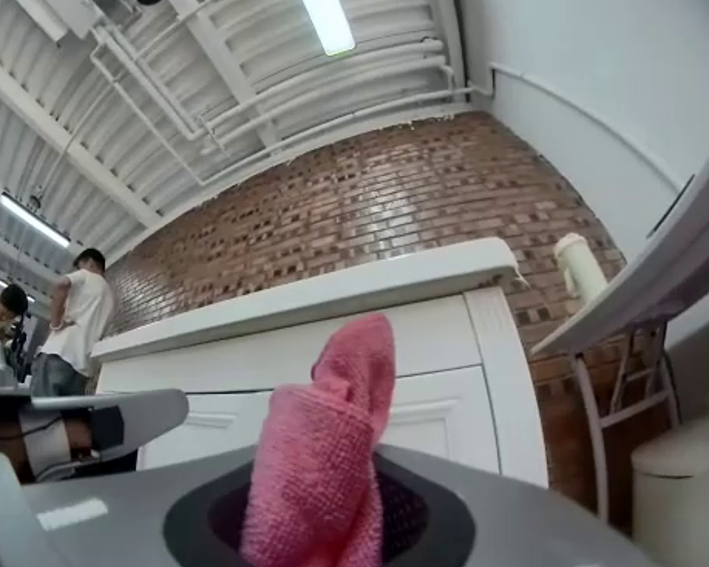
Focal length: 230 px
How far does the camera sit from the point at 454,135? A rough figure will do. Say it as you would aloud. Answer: one hundred forty-four centimetres
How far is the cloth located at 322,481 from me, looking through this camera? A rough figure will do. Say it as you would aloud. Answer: five centimetres
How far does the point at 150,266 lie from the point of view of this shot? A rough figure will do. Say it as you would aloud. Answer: one hundred seventy centimetres
